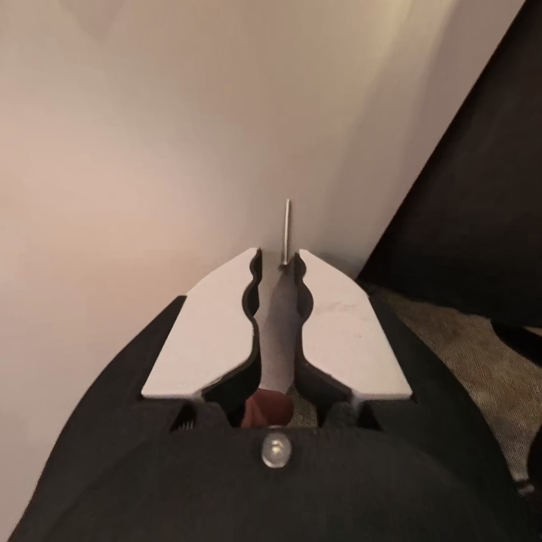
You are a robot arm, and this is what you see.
Pixel (237, 248) sits 5.9 inches from the camera.
When pixel (495, 382) and pixel (517, 525) are compared by camera distance, the farther is pixel (495, 382).
Checking pixel (177, 352) against pixel (158, 186), the farther from the camera turns out to be pixel (158, 186).
Measured from the camera, pixel (391, 283) is 7.9 inches away.
The Euclidean distance from pixel (237, 248) to pixel (517, 525) measures 5.4 inches.
The photo places pixel (376, 395) at a depth of 2.4 inches.
The segment joining pixel (158, 186) and pixel (177, 352) has a length of 4.3 inches.
